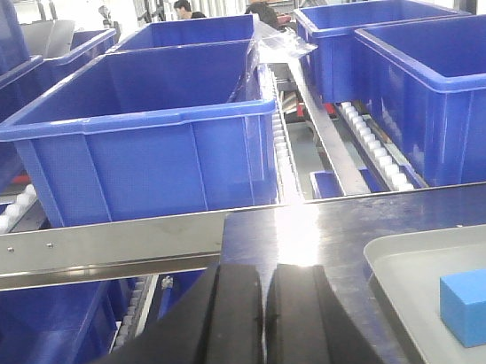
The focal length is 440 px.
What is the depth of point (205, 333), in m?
0.086
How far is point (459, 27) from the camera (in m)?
0.881
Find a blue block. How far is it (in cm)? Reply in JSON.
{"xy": [478, 303], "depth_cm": 29.1}
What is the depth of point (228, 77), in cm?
93.1
